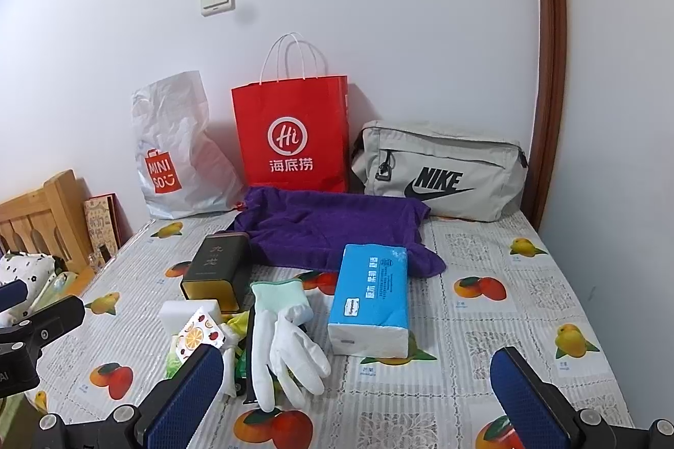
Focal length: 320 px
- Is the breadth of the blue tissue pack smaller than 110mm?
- yes
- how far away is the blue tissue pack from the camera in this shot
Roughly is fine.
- 345mm
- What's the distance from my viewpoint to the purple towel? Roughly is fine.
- 591mm
